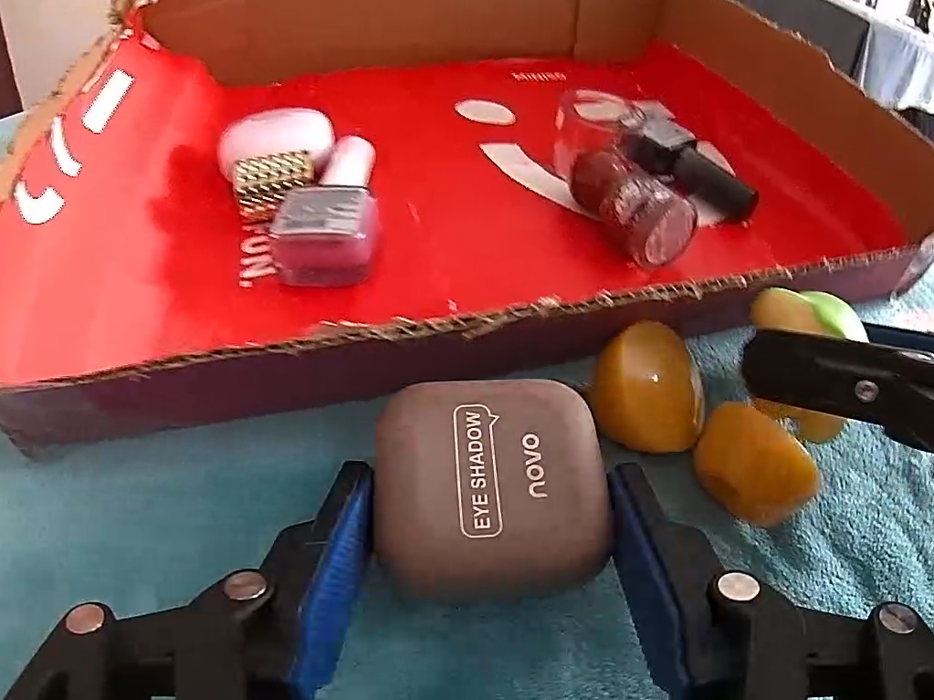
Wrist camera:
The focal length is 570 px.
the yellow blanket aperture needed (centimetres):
Not visible.
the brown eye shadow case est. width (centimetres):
4.6
